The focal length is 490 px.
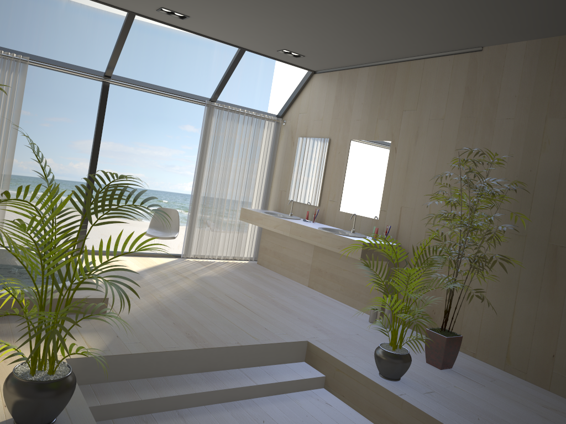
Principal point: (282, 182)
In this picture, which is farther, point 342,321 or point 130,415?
point 342,321

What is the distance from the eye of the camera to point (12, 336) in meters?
3.11

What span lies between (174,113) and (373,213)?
1214cm

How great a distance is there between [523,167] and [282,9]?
8.14 ft

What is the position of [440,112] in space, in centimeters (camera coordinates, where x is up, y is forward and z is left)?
(69, 482, -155)

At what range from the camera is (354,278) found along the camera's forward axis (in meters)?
5.32

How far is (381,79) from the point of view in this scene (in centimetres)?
556

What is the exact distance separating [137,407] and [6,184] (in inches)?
132

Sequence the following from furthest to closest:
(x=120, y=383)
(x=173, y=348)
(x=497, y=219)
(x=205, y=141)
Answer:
(x=205, y=141), (x=497, y=219), (x=173, y=348), (x=120, y=383)

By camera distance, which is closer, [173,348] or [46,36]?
[173,348]

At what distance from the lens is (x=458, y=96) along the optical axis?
4.68 metres

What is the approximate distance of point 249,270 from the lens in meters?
6.41

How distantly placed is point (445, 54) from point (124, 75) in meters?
12.9

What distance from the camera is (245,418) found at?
3074 mm

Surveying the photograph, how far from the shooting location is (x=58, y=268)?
211cm

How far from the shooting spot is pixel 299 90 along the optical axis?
678 cm

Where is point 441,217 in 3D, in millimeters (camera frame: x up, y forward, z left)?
(-266, 3757, -1220)

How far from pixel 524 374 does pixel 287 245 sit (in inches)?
127

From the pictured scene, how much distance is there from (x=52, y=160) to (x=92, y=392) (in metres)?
13.5

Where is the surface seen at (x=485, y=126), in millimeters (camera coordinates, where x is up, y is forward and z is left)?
(508, 4396, -1820)

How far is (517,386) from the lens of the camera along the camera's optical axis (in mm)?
3664

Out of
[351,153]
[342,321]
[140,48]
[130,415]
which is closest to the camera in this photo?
[130,415]

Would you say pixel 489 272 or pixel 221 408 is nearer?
pixel 221 408
